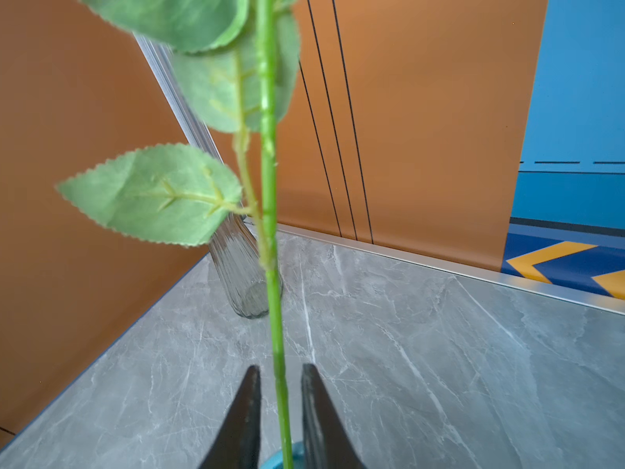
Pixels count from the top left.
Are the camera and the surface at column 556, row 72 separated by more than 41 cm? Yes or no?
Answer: No.
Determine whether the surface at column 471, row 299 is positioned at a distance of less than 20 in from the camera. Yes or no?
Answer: Yes.
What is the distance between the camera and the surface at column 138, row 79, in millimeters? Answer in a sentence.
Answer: The estimated depth of the surface at column 138, row 79 from the camera is 510 mm.
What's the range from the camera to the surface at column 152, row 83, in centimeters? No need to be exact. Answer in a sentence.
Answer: Measured from the camera, the surface at column 152, row 83 is 54 cm away.
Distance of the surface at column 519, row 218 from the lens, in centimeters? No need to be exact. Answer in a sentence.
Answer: From where the picture was taken, the surface at column 519, row 218 is about 38 cm away.
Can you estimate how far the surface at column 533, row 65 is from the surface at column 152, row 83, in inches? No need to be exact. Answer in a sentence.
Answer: The surface at column 152, row 83 and the surface at column 533, row 65 are 25 in apart.
